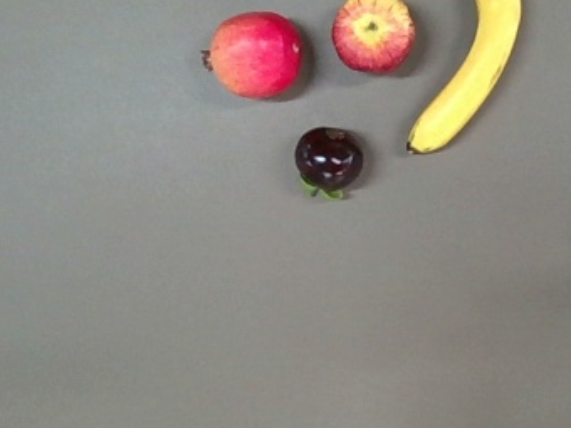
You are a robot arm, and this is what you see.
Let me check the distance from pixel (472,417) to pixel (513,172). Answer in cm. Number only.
25.1
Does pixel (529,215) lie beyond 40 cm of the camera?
Yes.
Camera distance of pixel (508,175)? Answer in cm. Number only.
59.2
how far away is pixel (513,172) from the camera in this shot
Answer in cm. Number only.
59.0
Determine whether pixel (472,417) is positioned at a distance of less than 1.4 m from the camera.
Yes.
